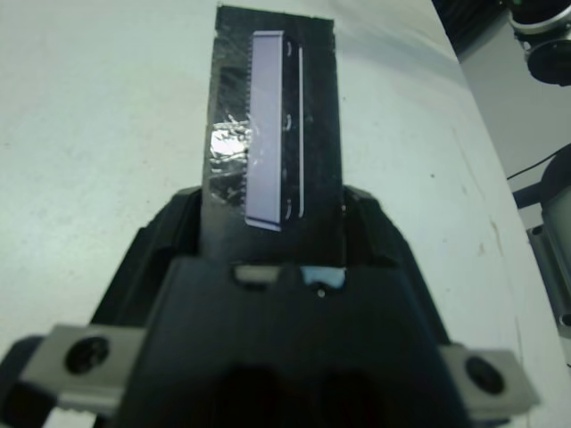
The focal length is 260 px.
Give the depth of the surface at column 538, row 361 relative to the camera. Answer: 173 millimeters
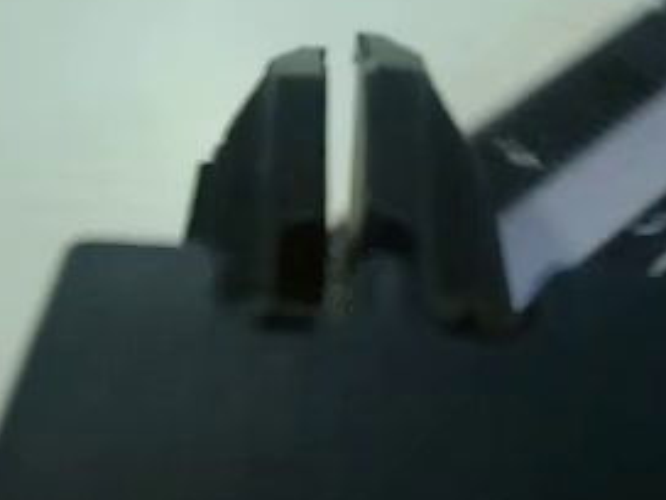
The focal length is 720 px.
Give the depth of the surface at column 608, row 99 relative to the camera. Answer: 139 millimeters
